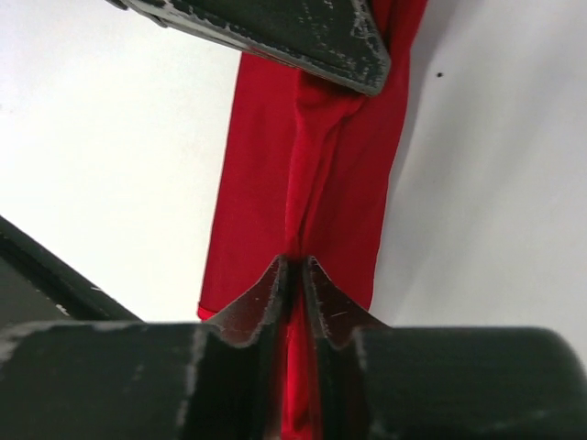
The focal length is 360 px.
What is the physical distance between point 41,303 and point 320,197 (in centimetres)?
29.4

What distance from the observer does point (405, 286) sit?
0.604 feet

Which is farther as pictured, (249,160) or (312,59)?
(249,160)

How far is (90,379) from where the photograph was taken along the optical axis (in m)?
0.031

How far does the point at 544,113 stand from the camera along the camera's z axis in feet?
0.488

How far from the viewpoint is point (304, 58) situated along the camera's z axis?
124 millimetres

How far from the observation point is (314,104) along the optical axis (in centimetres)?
16.2

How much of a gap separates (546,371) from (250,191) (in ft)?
0.610

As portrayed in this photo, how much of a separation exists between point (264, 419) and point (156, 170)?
0.205m

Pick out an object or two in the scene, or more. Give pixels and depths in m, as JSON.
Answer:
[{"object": "table", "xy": [110, 137], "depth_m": 0.253}, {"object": "napkin", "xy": [321, 165], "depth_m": 0.161}]

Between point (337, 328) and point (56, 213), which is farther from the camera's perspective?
point (56, 213)

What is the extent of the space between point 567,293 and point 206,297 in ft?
0.652

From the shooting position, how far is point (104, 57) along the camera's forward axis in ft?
0.799

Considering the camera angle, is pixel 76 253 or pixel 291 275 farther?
pixel 76 253

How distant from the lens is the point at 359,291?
0.605ft

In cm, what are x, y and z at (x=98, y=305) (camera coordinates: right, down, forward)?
(-16.3, 7.5, 29.6)

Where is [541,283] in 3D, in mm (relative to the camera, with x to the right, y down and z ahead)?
(111, 31, 158)

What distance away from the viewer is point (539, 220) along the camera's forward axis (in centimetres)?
15.5
